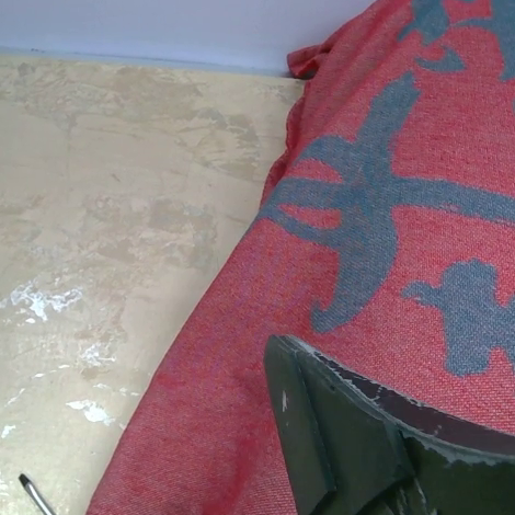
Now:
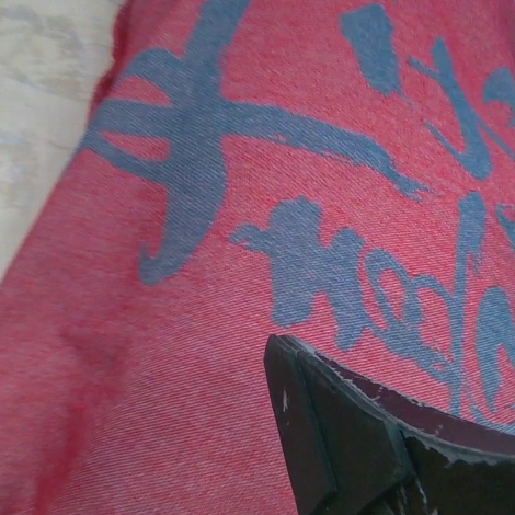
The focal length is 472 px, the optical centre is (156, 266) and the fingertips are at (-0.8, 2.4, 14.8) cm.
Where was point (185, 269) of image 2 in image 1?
[357, 318]
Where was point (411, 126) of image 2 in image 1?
out of view
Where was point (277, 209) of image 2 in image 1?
[449, 270]
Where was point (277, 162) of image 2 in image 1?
[449, 229]
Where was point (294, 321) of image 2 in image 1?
[468, 372]
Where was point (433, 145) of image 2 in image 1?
out of view
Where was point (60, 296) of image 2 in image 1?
[235, 341]
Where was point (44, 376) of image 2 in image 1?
[216, 410]
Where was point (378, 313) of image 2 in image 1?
out of view
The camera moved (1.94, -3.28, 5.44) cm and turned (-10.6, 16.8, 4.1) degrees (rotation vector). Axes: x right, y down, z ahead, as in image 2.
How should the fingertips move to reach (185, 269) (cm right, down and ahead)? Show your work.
Match in image 1: (357, 318)
Lens distortion: small
Corrected for the turn = (357, 318) rotated by (10.6, -16.8, -4.1) degrees = (207, 221)
Parallax in y = 221 - 269 = -48 px
Pixels from centre = 221 - 266 = -45 px
Depth = (focal length × move down - pixels from centre × move ahead) / parallax = (472 × (-3.28) - (-45) × 5.44) / (-48) = (-1548.16 - (-244.8)) / (-48) = -1303.36 / (-48) = 27.2 cm
Right of the camera = (x - centre x) × depth / focal length = (185 - 156) × 27.2 / 472 = 1.7 cm
Down from the camera = (y - centre y) × depth / focal length = (269 - 266) × 27.2 / 472 = 0.2 cm
Offset = (right, down, depth) - fingertips = (1.7, 0.2, 27.2) - (-0.8, 2.4, 14.8) = (2.5, -2.2, 12.4) cm
Between the fingers? no
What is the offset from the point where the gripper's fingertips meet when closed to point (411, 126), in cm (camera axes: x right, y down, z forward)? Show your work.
Match in image 1: out of view, so can't triangulate
Depth by eye ≈ 30.5 cm
Right of the camera ≈ 16.7 cm
Down from the camera ≈ -9.1 cm
Offset = (right, down, depth) - fingertips = (16.7, -9.1, 30.5) - (-0.8, 2.4, 14.8) = (17.5, -11.5, 15.7) cm
Between the fingers? no
